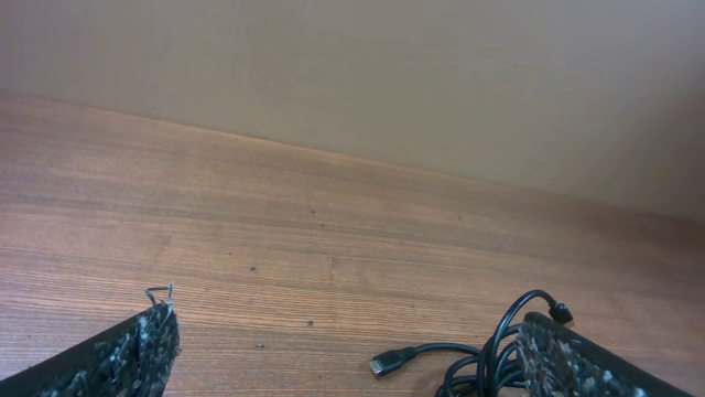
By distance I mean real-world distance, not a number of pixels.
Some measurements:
The distance of pixel 255,21 from pixel 257,344 is about 447 mm.
The distance of pixel 155,326 from pixel 622,58 is about 783 mm.
The distance of pixel 491,208 from pixel 505,183 is about 145 mm.
